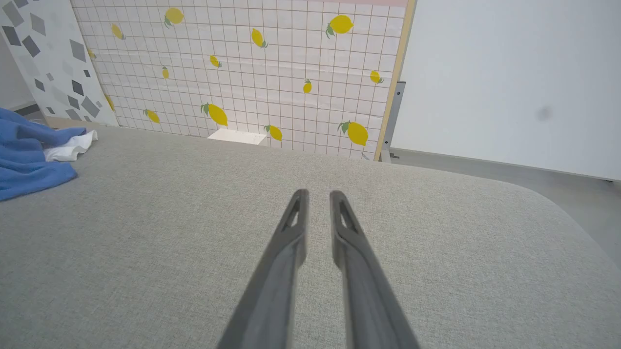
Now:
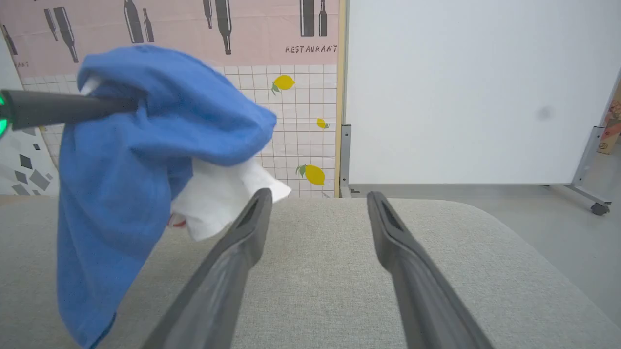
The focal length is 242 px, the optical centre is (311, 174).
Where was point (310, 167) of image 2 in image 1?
[354, 125]
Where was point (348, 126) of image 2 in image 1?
[403, 84]
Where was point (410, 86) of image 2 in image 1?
[485, 43]
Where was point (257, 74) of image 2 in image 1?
[312, 12]
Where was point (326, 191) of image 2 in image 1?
[367, 152]
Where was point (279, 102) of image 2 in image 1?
[331, 48]
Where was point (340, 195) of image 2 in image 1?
[379, 159]
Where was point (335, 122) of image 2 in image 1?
[390, 77]
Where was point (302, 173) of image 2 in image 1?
[345, 130]
